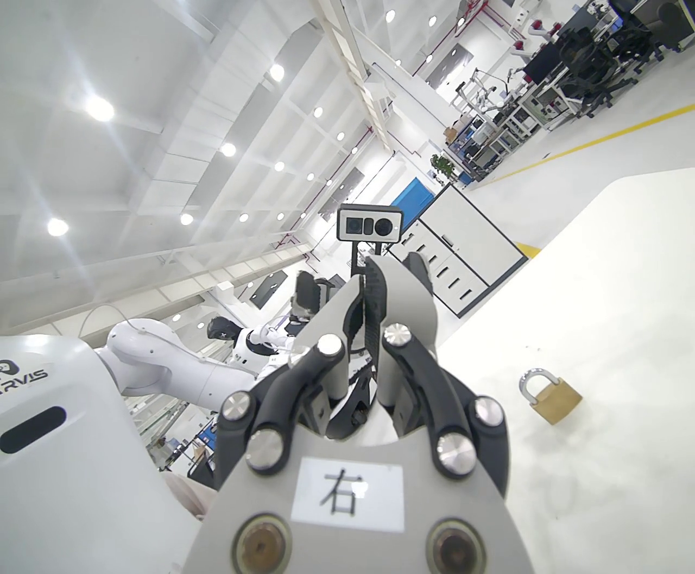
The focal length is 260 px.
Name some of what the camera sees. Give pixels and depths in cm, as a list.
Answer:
- brass padlock (549, 394): 25.8 cm
- white table (624, 270): 31.6 cm

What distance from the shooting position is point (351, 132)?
20.542 ft

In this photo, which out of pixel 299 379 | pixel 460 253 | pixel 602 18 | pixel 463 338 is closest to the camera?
pixel 299 379

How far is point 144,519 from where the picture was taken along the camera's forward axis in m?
0.277

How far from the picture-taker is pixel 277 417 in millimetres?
62

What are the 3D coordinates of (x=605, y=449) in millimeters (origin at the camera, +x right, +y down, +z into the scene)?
(222, 157, 203)

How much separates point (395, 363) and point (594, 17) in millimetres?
5299

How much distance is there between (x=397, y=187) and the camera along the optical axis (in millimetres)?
6180

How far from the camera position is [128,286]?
13.376 ft

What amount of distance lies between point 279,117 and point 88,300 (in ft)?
13.624

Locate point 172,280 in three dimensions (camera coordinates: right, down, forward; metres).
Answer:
(-3.409, 0.198, 4.829)

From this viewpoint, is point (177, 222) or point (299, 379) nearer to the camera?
point (299, 379)

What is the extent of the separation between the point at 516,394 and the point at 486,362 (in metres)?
0.101

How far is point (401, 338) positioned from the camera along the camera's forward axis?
0.274 ft

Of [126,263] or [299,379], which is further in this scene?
[126,263]

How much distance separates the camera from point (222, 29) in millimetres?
2665

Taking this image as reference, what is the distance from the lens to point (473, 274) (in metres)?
2.152

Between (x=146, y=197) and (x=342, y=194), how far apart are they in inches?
164.57
